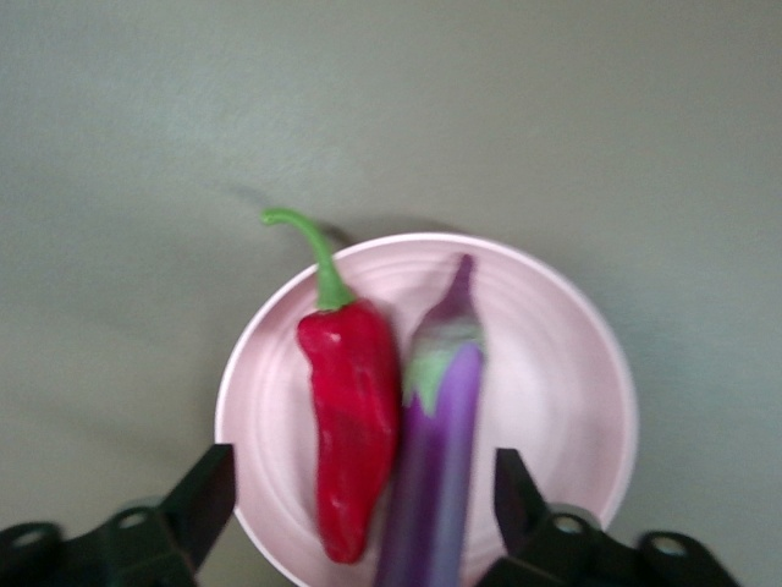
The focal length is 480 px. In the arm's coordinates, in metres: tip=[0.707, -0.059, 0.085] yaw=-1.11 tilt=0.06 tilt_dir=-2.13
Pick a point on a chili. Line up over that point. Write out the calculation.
Chili: pixel (352, 416)
Spot straight below the gripper: (368, 426)
Gap right in the picture ≈ -0.007 m
Gap up in the picture ≈ 0.004 m
Picture right, in the arm's axes = (cos(yaw), sin(yaw)) = (cos(-1.11), sin(-1.11)) = (0.445, -0.896)
Picture up, in the arm's axes = (-sin(yaw), cos(yaw)) = (0.896, 0.445)
Move = gap right · picture right + gap up · picture up = -0.007 · (0.445, -0.896) + 0.004 · (0.896, 0.445) = (0.000, 0.008) m
New position = tip + move = (0.707, -0.059) + (0.000, 0.008) = (0.707, -0.051) m
Distance to move = √(0.000² + 0.008²) = 0.008 m
Lined up already (within 0.02 m)? 0.008 < 0.02, so yes
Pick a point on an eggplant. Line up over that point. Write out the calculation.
Eggplant: pixel (438, 453)
Spot straight below the gripper: (368, 426)
Gap right in the picture ≈ 0.030 m
Gap up in the picture ≈ -0.009 m
Picture right, in the arm's axes = (cos(yaw), sin(yaw)) = (cos(-1.11), sin(-1.11)) = (0.445, -0.896)
Picture up, in the arm's axes = (-sin(yaw), cos(yaw)) = (0.896, 0.445)
Move = gap right · picture right + gap up · picture up = 0.030 · (0.445, -0.896) + (-0.009) · (0.896, 0.445) = (0.005, -0.031) m
New position = tip + move = (0.707, -0.059) + (0.005, -0.031) = (0.712, -0.090) m
Distance to move = √(0.005² + (-0.031)²) = 0.031 m
Lined up already (within 0.02 m)? 0.031 ≥ 0.02, so no
